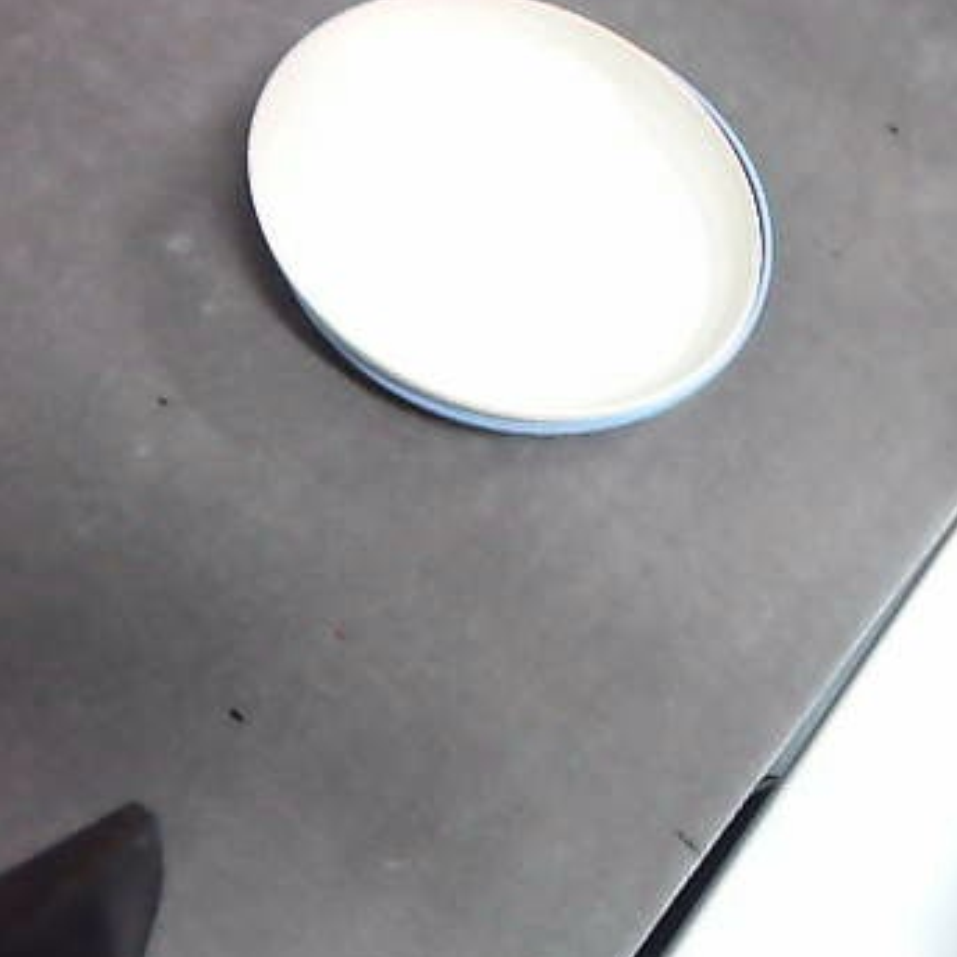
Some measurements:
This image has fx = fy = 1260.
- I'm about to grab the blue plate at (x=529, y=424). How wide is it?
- around 20.8 centimeters
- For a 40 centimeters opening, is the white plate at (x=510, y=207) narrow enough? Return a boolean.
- true
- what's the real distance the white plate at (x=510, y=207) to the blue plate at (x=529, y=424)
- around 10.5 centimeters
